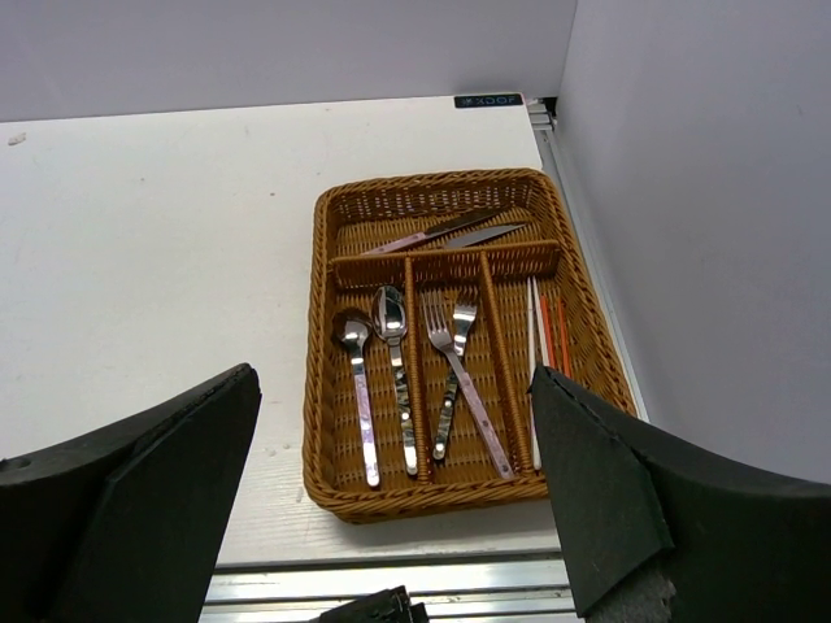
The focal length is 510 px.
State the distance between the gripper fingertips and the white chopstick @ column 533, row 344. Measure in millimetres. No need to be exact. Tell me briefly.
Looks like 422 millimetres.

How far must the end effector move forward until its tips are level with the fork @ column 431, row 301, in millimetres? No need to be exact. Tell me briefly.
Still 306 millimetres.

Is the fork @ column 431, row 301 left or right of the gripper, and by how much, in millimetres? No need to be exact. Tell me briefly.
Should be 22 millimetres right.

